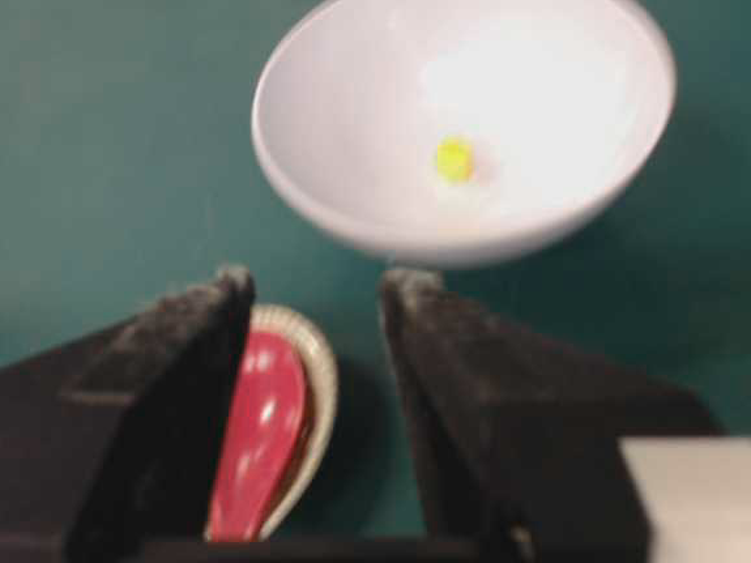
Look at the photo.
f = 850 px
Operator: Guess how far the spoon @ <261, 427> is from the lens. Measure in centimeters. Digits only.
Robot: 29.3
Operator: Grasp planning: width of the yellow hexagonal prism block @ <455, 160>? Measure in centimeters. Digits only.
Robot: 1.6
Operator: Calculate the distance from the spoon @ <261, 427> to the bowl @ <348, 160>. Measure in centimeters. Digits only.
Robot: 12.4
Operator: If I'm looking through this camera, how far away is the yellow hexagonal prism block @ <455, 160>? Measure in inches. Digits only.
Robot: 13.8
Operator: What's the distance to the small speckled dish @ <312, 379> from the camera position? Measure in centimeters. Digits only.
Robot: 30.1
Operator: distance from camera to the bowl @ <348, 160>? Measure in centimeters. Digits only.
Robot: 35.8
